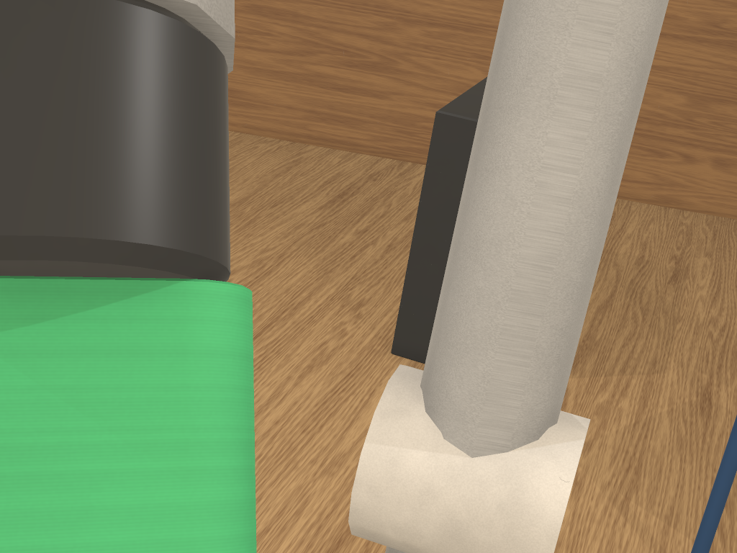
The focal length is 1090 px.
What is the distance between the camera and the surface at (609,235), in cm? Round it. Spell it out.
Three hundred sixty-three centimetres.
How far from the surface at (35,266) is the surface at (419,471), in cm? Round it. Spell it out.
Thirty-five centimetres.
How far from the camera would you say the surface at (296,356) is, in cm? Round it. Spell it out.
Two hundred forty-nine centimetres.
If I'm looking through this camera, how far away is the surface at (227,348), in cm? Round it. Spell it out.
Eighteen centimetres.
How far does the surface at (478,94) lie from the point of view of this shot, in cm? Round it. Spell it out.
Two hundred fifty-five centimetres.
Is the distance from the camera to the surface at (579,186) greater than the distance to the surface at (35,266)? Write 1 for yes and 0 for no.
1
